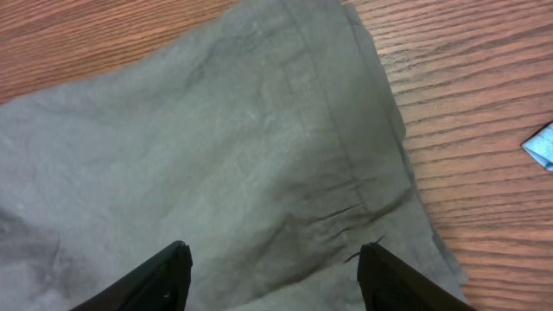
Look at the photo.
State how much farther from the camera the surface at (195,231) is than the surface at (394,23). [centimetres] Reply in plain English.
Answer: The additional distance from the camera to the surface at (195,231), beyond the surface at (394,23), is 4.6 centimetres.
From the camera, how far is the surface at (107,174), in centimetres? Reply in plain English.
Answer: The surface at (107,174) is at a depth of 24.7 centimetres.
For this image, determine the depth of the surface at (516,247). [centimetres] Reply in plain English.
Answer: The surface at (516,247) has a depth from the camera of 17.5 centimetres.
